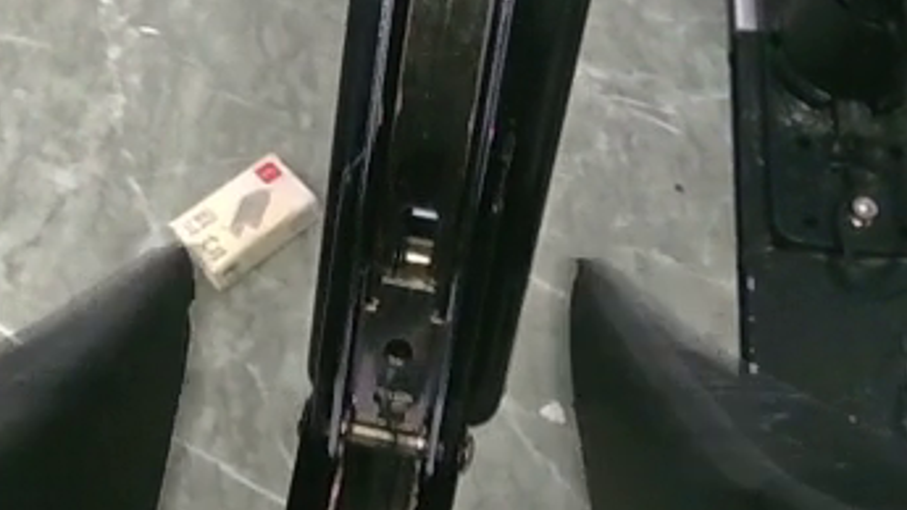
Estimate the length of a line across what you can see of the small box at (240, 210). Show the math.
Actual size ≈ 3.4 cm
Endpoints: (224, 187), (272, 253)
Size in the image = √((272 − 224)² + (253 − 187)²) = 82 px
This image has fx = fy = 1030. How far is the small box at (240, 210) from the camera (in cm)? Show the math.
Distance = focal length × actual size / size in the image = 1030 × 3.4 / 82 = 42.7 cm
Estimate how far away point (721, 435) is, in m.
0.085
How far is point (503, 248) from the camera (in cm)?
14.8
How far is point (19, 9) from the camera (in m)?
0.508
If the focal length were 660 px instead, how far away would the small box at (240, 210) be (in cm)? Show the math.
Distance = focal length × actual size / size in the image = 660 × 3.4 / 82 = 27.4 cm
